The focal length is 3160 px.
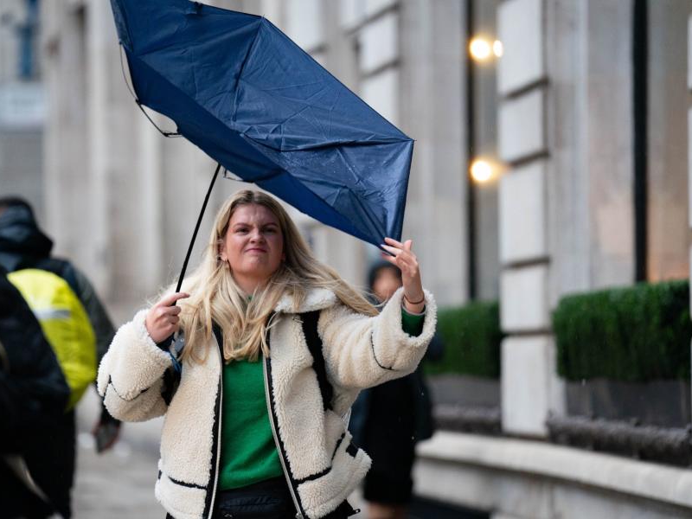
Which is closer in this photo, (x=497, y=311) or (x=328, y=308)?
(x=328, y=308)

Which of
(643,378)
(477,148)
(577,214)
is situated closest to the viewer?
(643,378)

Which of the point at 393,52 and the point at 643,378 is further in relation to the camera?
the point at 393,52

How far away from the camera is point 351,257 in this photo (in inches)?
1099

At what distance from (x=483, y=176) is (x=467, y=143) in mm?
870

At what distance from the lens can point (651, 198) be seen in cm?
1737

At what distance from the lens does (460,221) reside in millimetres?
23253

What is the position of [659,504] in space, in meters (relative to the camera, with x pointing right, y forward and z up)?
(1.48, 14.93, -1.16)

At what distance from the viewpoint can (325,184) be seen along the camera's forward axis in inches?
388

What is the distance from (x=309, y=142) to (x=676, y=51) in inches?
258

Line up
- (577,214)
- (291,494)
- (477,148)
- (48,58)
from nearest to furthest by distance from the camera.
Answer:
(291,494) < (577,214) < (477,148) < (48,58)

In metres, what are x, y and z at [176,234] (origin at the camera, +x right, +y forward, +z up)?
(-2.21, 41.31, 0.32)

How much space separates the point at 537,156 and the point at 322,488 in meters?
9.60

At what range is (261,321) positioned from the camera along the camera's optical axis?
9785mm

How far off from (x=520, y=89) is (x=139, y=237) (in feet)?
84.3

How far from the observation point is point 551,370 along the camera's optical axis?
18.7 m

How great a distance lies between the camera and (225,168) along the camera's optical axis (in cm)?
1021

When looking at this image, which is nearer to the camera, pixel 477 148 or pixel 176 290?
pixel 176 290

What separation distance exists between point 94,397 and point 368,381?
35.9 meters

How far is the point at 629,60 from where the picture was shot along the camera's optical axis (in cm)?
1807

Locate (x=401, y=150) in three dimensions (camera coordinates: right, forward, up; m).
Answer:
(0.18, 10.05, 0.35)

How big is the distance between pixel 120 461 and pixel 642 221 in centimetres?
1639

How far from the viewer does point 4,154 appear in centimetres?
6280
